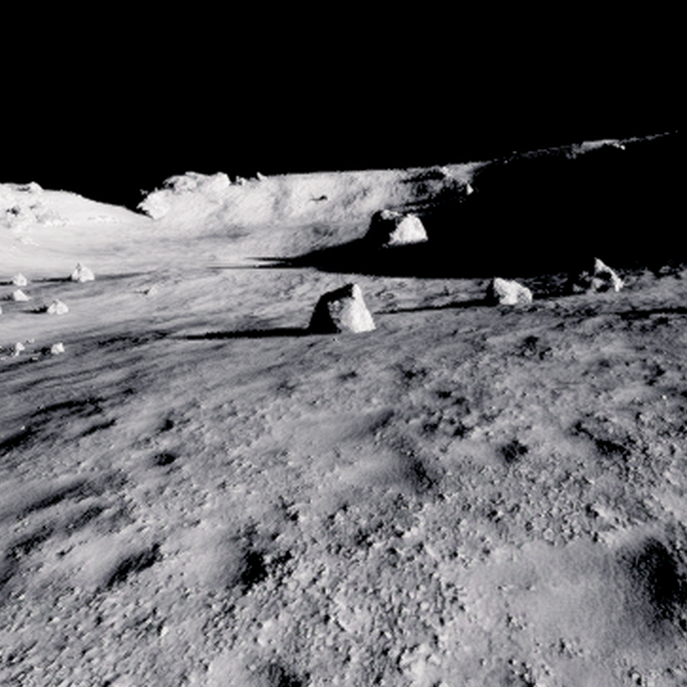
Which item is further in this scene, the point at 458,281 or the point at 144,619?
the point at 458,281

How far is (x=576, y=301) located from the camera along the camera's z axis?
1795 centimetres

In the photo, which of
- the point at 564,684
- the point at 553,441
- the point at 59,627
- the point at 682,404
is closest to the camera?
the point at 564,684

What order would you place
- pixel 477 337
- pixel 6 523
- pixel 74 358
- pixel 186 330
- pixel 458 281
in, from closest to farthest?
1. pixel 6 523
2. pixel 477 337
3. pixel 74 358
4. pixel 186 330
5. pixel 458 281

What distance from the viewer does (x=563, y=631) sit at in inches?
173

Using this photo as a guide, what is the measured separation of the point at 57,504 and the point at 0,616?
1.89 metres

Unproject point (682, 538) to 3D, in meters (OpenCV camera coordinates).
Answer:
(2.70, 1.52, 5.29)

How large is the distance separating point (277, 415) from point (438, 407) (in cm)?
231

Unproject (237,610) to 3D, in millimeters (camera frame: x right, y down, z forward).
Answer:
(-801, 1938, 4746)

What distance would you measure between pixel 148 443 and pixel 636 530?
5766 millimetres

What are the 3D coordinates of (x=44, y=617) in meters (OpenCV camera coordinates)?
(-2.26, 2.03, 4.75)

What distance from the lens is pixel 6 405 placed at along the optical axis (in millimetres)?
10928

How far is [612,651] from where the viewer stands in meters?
4.20

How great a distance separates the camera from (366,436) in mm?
7991

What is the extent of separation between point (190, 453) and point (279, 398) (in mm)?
2272

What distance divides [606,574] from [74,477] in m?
5.64

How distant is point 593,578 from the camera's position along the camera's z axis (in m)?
4.89

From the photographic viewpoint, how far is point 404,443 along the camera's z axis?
301 inches

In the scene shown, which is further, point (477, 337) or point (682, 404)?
point (477, 337)

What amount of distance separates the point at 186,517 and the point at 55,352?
42.0 feet

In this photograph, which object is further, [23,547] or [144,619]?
[23,547]

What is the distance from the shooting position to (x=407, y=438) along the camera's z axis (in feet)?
25.6

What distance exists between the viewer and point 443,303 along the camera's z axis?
75.5 ft
